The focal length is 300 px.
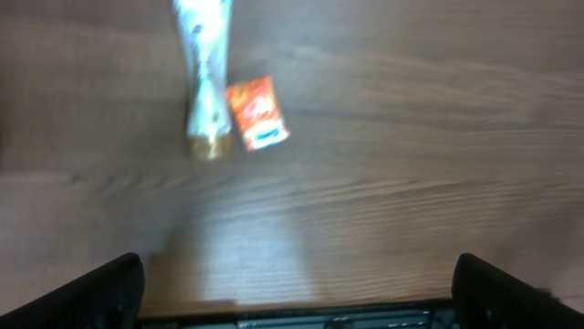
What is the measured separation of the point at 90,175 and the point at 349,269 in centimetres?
36.6

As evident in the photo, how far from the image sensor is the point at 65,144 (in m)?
0.33

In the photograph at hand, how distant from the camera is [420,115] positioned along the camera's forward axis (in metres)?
0.40

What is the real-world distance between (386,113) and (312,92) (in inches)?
4.06

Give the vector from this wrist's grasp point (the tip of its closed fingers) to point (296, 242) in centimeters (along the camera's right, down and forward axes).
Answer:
(0.5, 7.5, 32.1)

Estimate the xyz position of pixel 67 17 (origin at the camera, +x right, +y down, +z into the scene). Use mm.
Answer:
(-232, -151, 301)

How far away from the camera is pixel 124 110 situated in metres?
0.33

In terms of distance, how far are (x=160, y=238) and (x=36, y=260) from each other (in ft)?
0.49

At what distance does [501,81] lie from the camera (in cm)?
40.2

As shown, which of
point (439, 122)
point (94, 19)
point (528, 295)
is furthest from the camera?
point (439, 122)

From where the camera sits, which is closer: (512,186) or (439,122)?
(439,122)

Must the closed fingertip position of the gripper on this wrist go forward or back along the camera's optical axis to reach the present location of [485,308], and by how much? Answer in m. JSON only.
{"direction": "back", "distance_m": 0.020}

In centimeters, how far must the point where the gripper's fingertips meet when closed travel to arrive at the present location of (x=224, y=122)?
24.1

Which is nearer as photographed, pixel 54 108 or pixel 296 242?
pixel 54 108

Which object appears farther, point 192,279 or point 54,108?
point 192,279

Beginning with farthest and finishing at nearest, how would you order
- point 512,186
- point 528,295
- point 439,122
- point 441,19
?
point 512,186 → point 439,122 → point 441,19 → point 528,295

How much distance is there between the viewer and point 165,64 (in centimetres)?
32.8

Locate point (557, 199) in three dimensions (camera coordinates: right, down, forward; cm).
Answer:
(42.6, 5.6, 47.3)

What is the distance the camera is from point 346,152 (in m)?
0.39

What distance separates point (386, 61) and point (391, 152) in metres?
0.12

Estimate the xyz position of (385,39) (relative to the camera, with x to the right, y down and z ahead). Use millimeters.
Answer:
(113, -153, 361)

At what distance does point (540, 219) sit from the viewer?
18.88 inches

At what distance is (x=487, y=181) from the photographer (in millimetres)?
442

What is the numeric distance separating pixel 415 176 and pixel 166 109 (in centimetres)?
33.9

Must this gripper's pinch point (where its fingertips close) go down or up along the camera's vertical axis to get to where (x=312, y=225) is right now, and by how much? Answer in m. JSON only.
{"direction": "down", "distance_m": 0.050}

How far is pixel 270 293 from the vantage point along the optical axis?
1.418ft

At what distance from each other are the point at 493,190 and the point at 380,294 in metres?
0.24
